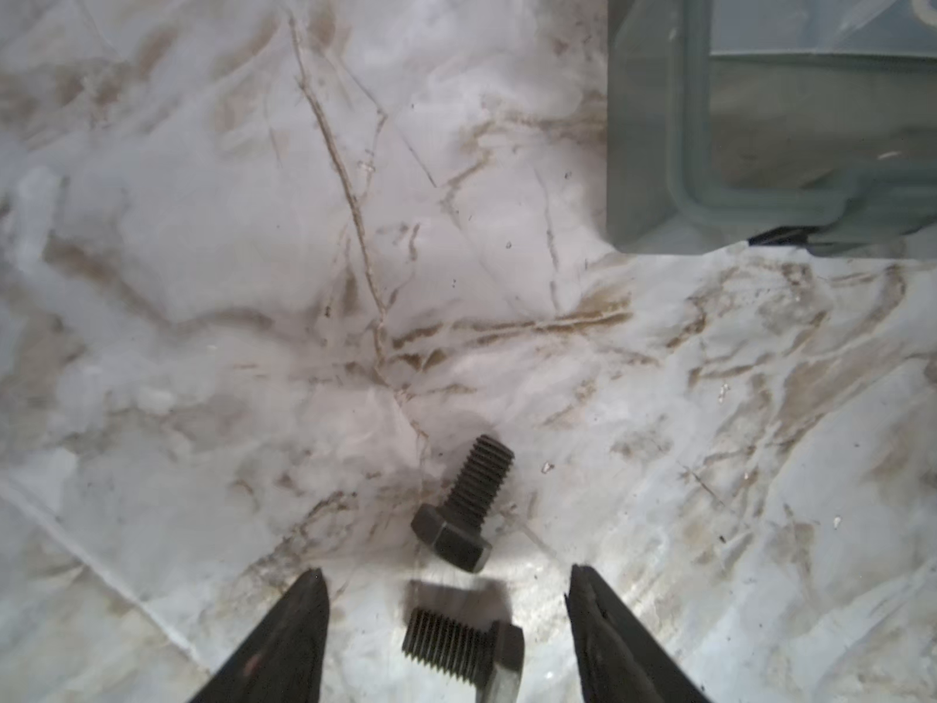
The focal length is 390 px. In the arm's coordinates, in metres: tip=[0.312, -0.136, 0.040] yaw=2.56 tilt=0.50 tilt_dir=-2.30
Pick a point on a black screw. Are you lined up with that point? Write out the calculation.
Black screw: pixel (448, 525)
Going straight down, the gripper lands at: (448, 565)
Error right in the image ≈ 0.000 m
Error up in the image ≈ 0.009 m
Image right, in the arm's axes = (cos(yaw), sin(yaw)) = (cos(2.56), sin(2.56)) = (-0.836, 0.549)
Image up, in the arm's axes = (-sin(yaw), cos(yaw)) = (-0.549, -0.836)
Move = error right × image right + error up × image up = 0.000 × (-0.836, 0.549) + 0.009 × (-0.549, -0.836) = (-0.005, -0.008) m
Goal = tip + move = (0.312, -0.136) + (-0.005, -0.008) = (0.307, -0.144) m
Distance to move = √((-0.005)² + (-0.008)²) = 0.009 m
Lined up (within 0.02 m)? 0.009 < 0.02, so yes
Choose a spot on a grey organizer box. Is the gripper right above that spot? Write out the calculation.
Grey organizer box: pixel (823, 152)
Going straight down, the gripper lands at: (448, 565)
Error right in the image ≈ 0.128 m
Error up in the image ≈ 0.117 m
Image right, in the arm's axes = (cos(yaw), sin(yaw)) = (cos(2.56), sin(2.56)) = (-0.836, 0.549)
Image up, in the arm's axes = (-sin(yaw), cos(yaw)) = (-0.549, -0.836)
Move = error right × image right + error up × image up = 0.128 × (-0.836, 0.549) + 0.117 × (-0.549, -0.836) = (-0.171, -0.028) m
Goal = tip + move = (0.312, -0.136) + (-0.171, -0.028) = (0.141, -0.164) m
Distance to move = √((-0.171)² + (-0.028)²) = 0.173 m
Lined up (within 0.02 m)? 0.173 ≥ 0.02, so no
